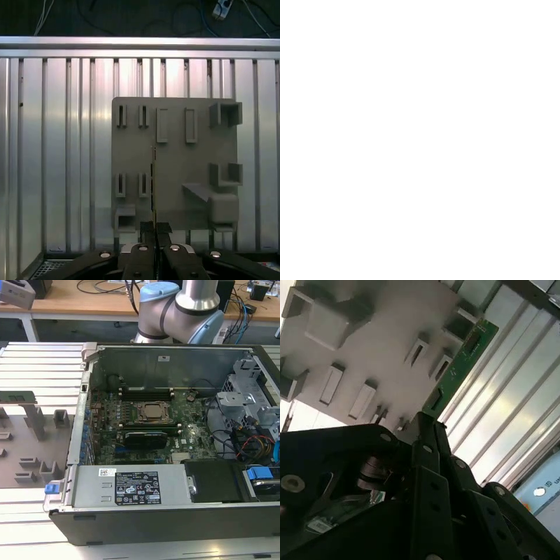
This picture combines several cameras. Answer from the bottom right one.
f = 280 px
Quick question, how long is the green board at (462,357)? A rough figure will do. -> 7 cm
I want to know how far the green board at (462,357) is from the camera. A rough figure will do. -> 17 cm
